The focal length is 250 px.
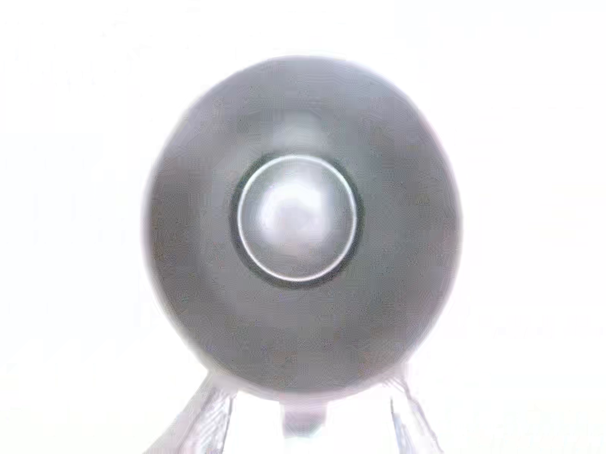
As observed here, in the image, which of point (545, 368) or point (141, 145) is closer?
point (141, 145)

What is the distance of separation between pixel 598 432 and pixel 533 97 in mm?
235

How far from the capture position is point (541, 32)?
0.170 m

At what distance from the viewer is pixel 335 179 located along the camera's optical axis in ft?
0.496

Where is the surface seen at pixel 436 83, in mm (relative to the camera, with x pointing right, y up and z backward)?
(91, 92, -167)

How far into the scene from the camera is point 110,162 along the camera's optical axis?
0.160m

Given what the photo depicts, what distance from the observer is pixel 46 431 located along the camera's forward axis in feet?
0.546

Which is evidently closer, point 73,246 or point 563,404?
point 73,246

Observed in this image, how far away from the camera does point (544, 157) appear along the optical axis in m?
0.173

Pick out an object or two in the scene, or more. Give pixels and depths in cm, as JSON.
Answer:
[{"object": "black cup", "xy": [300, 220], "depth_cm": 15.3}]

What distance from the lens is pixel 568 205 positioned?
0.172m

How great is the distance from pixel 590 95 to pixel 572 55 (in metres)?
0.030

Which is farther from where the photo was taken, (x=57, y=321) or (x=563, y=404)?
(x=563, y=404)

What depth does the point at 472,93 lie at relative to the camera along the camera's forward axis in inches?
6.65

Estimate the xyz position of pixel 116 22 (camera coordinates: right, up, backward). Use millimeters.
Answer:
(-114, 118, -157)

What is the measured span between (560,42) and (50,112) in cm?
34.0

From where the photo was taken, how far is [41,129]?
0.518ft

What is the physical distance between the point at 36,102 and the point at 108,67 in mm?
46
